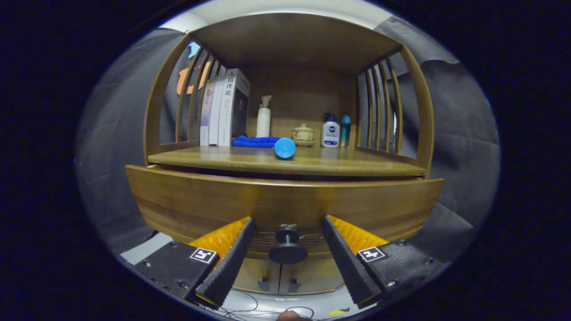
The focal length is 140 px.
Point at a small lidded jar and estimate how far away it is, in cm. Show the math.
Pixel: (303, 133)
Endpoints: (292, 135), (314, 135)
Span in the image = 314 - 292 = 22 px
Actual span ≈ 6.9 cm
Distance = focal length * actual span / span in the image = 140 * 6.9 / 22 = 43.9 cm
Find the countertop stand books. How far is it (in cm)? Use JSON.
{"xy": [225, 107], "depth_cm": 33.3}
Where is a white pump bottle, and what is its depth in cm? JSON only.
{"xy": [263, 119], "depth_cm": 44.8}
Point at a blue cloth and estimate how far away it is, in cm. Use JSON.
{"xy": [254, 141], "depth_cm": 37.1}
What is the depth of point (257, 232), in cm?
14.9
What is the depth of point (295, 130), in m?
0.441
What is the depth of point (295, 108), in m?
0.491
